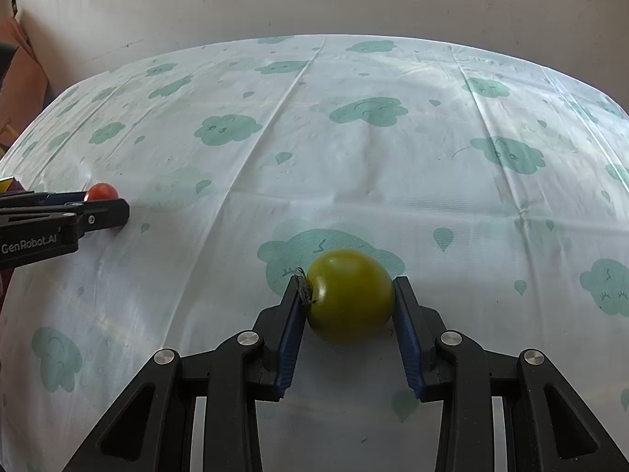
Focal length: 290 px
(1) What's the camera depth reading for the green tomato @ (351, 288)?
Solution: 97 millimetres
(2) What distance separates the small red tomato @ (102, 190) from the camera?
Solution: 140 millimetres
(3) how wide would u say the green tomato @ (351, 288) is
Solution: 30 millimetres
